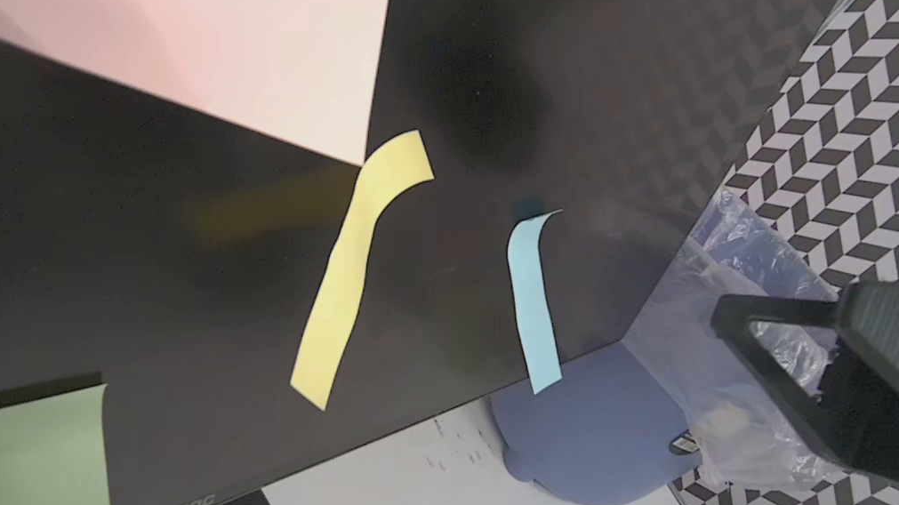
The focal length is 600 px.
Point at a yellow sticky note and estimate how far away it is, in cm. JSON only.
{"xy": [399, 165], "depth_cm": 17.3}
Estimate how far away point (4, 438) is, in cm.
14.0
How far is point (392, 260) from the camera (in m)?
0.199
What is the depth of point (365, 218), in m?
0.178
